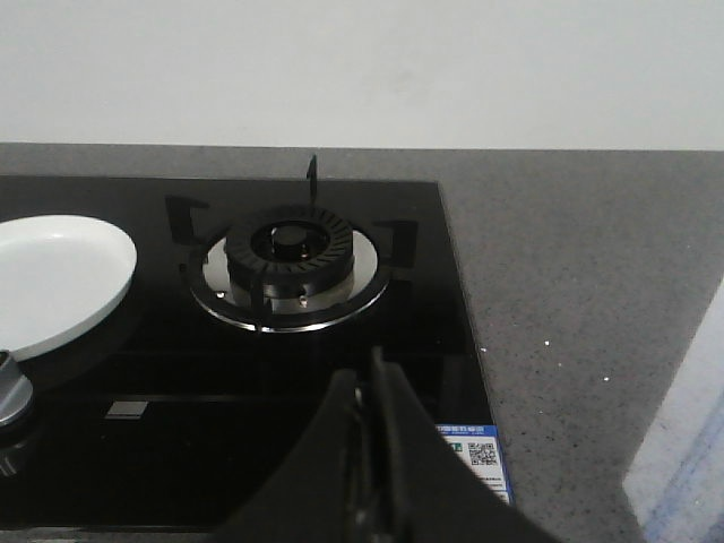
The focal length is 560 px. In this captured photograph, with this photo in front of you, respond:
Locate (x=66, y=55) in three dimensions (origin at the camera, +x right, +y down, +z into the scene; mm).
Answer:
(-339, -235, 652)

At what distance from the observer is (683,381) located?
406 millimetres

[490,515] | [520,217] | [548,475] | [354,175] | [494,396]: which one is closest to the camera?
[490,515]

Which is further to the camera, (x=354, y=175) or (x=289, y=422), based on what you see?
(x=354, y=175)

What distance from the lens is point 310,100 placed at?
2.256 feet

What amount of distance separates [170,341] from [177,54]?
0.38 meters

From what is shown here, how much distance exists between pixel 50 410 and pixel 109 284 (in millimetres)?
121

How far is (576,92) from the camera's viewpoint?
682 mm

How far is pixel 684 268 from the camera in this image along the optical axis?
51.7 cm

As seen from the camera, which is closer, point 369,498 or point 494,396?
point 369,498

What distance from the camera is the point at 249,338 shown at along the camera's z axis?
1.390 feet

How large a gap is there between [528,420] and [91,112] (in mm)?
622

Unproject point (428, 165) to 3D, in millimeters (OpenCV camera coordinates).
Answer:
(85, -113, 681)

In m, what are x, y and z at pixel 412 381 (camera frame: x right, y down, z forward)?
(0.038, 0.087, 0.391)

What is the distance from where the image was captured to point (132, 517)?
31.1cm

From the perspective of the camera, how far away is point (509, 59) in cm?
65.9

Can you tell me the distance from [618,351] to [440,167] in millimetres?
322

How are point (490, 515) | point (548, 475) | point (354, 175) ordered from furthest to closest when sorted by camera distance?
point (354, 175), point (548, 475), point (490, 515)

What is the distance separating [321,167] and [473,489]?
623 mm

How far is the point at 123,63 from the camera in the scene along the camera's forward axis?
0.66 meters

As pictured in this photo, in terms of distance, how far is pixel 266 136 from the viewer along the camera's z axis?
2.355 ft

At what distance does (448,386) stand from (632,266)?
0.801 feet
